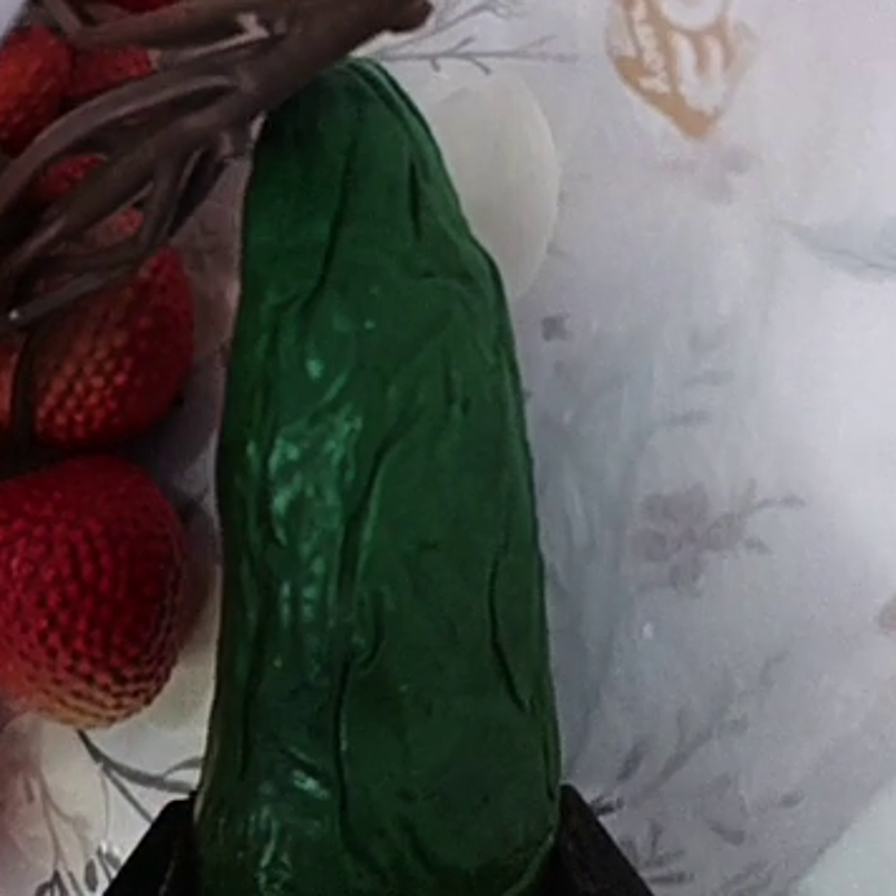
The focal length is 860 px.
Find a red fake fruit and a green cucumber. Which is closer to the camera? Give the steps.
Red fake fruit: at (61, 560), depth ≈ 10.0 cm
Green cucumber: at (373, 831), depth ≈ 6.7 cm
Compare the depths: 6.7 < 10.0
Closer to the camera: green cucumber
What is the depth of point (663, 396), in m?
0.104
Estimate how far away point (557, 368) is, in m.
0.111
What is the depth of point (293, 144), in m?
0.084
